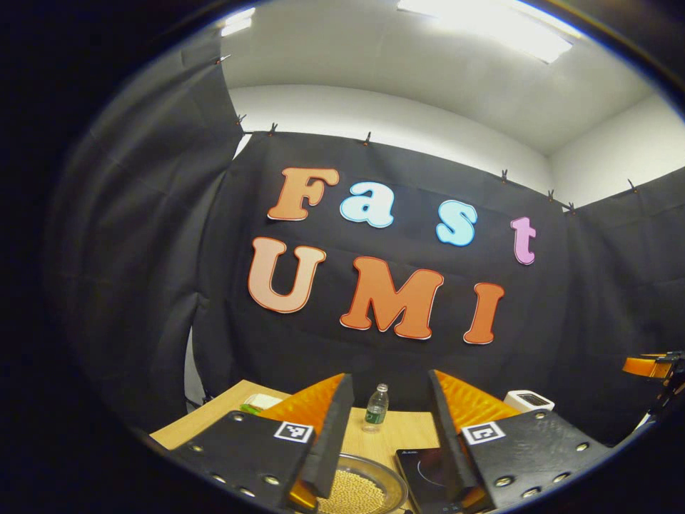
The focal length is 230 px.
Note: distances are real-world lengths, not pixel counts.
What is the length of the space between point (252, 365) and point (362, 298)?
60.9 cm

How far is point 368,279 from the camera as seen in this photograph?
2.866 feet

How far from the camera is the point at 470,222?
0.831m

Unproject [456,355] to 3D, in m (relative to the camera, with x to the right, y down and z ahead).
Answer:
(0.454, 0.468, 0.778)

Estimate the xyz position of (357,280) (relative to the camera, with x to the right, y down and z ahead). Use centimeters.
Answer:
(5.8, 10.5, 87.9)

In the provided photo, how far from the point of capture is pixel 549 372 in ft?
2.046

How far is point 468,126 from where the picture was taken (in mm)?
1198

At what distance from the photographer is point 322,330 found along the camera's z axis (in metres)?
0.864

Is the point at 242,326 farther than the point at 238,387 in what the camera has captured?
Yes

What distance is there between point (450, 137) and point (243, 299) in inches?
62.42

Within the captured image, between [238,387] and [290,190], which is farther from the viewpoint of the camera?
[290,190]

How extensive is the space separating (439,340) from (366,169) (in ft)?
2.919

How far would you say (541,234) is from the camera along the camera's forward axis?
728mm

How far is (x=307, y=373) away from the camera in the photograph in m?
0.841

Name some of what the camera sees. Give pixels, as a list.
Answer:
- pot (358,485)

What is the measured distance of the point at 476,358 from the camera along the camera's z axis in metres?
0.756

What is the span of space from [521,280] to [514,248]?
0.526 feet

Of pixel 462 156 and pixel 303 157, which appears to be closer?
pixel 303 157
